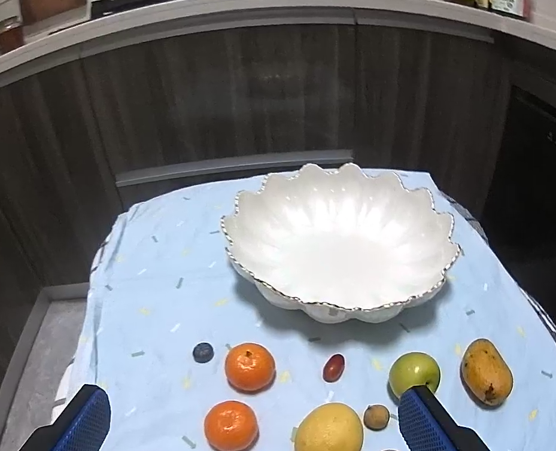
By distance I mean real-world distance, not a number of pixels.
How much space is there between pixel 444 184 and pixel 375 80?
14.03 inches

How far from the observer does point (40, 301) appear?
995 millimetres

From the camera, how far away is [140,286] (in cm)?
43.6

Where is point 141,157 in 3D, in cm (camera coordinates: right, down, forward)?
(-31.6, -16.9, 81.7)

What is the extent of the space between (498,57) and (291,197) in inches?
26.78

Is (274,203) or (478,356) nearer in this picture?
(478,356)

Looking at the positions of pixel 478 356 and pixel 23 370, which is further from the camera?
pixel 23 370

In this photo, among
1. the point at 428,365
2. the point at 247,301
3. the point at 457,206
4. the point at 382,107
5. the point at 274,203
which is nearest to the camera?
the point at 428,365

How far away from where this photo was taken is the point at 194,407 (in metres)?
0.302

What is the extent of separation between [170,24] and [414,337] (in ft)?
2.307

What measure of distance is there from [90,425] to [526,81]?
3.094 feet

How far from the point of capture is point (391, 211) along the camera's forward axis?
0.505 meters

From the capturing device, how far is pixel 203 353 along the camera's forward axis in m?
0.345

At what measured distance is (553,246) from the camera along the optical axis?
65.0cm

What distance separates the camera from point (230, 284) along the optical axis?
17.22 inches

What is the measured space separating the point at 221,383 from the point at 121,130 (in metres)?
0.657

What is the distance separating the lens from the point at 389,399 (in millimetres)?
304

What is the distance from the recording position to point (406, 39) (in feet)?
2.314

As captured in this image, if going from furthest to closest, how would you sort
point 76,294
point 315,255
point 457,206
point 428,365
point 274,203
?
1. point 76,294
2. point 457,206
3. point 274,203
4. point 315,255
5. point 428,365

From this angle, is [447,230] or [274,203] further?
[274,203]

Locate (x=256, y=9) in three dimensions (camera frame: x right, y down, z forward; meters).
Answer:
(-0.035, -0.440, 0.654)

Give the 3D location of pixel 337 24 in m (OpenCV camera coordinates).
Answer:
(0.127, -0.425, 0.683)

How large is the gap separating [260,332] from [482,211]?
84.8 centimetres
